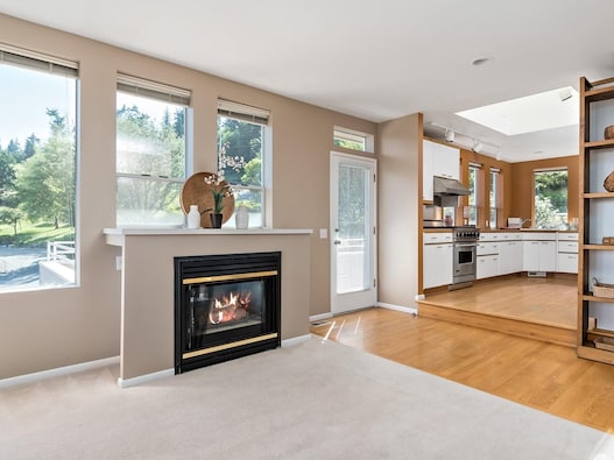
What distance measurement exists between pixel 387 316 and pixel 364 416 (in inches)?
103

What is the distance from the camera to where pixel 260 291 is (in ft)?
11.7

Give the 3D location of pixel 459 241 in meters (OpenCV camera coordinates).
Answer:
(2.30, 0.18, 5.78)

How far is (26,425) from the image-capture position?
84.4 inches

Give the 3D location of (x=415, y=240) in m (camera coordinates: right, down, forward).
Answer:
(1.39, 0.14, 4.91)

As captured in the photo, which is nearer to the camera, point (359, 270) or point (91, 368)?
point (91, 368)

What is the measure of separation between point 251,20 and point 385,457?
2.81 m

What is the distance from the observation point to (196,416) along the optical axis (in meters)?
2.27

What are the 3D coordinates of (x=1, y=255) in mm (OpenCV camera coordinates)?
(-2174, 183, 2728)

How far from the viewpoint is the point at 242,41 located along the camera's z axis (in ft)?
9.85

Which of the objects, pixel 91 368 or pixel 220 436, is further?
pixel 91 368

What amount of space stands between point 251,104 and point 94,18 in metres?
1.59

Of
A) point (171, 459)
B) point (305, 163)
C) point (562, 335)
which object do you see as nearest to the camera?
point (171, 459)

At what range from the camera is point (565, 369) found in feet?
9.87

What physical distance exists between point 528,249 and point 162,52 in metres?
7.08

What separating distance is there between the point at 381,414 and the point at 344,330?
1.89 m

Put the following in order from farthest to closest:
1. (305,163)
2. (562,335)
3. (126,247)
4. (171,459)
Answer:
(305,163), (562,335), (126,247), (171,459)

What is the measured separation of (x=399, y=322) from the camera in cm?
451

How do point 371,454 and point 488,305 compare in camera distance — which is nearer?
point 371,454

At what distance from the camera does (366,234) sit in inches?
206

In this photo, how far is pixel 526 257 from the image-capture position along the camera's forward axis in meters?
7.37

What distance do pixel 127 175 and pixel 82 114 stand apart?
551mm

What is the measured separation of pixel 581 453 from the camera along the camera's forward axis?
1893 millimetres
